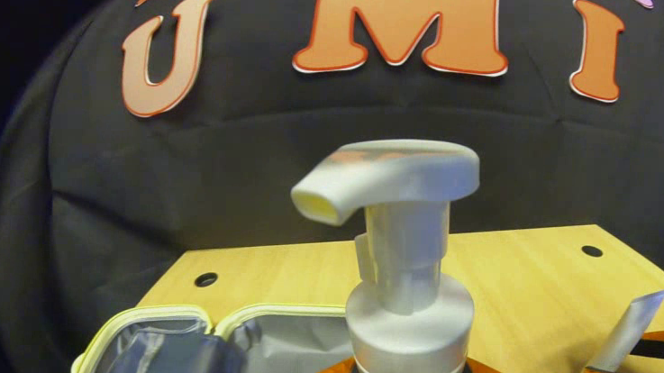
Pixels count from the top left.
Query: Please identify which of the spot at pixel (171, 259) and the spot at pixel (504, 36) is nearest the camera.
Result: the spot at pixel (504, 36)
Query: How far off is the spot at pixel (390, 297) from whoever took this picture? In cm, please. Roughly is fine.
Result: about 8 cm
Query: Can you tell how far the spot at pixel (177, 311) is from the camera? In cm, please. Roughly is fine.
Result: about 37 cm
